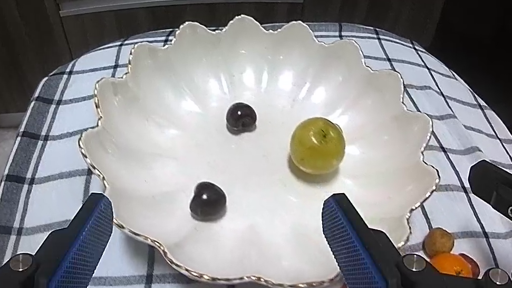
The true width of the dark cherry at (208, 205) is 27 millimetres.
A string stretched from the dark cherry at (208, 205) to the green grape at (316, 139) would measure 100 millimetres.
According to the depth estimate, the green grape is 251 millimetres from the camera.
